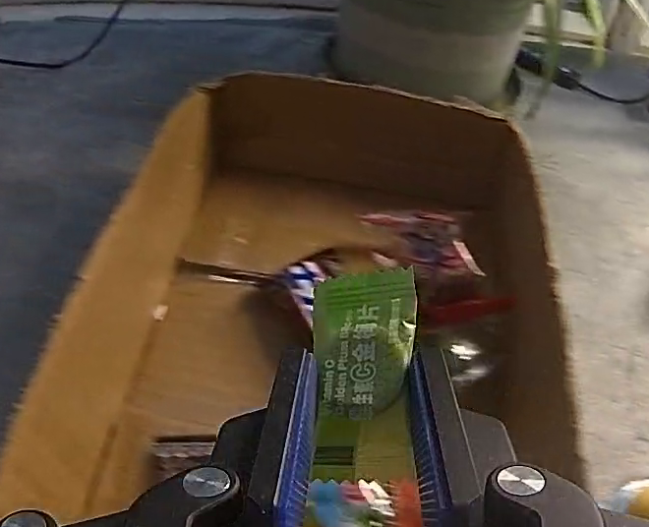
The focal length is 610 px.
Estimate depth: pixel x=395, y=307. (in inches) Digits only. 5.2
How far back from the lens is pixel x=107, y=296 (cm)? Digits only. 22.0
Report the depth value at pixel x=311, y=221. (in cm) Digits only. 31.7
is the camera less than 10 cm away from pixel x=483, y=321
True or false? False
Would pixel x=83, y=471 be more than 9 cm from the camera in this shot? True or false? True
